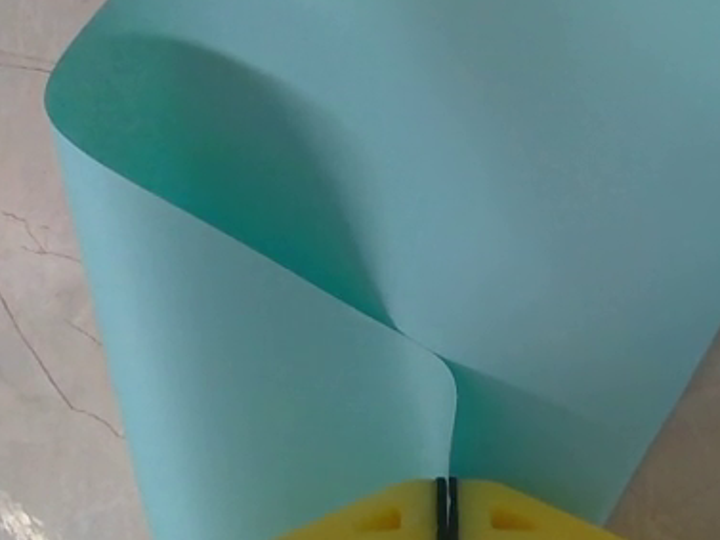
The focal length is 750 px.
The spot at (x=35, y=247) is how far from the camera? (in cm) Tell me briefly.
It's about 12.8 cm away.

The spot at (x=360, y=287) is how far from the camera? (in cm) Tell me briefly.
It's about 10.0 cm away.

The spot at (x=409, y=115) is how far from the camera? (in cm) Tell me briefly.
It's about 9.5 cm away.

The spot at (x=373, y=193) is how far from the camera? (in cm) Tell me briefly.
It's about 9.8 cm away.

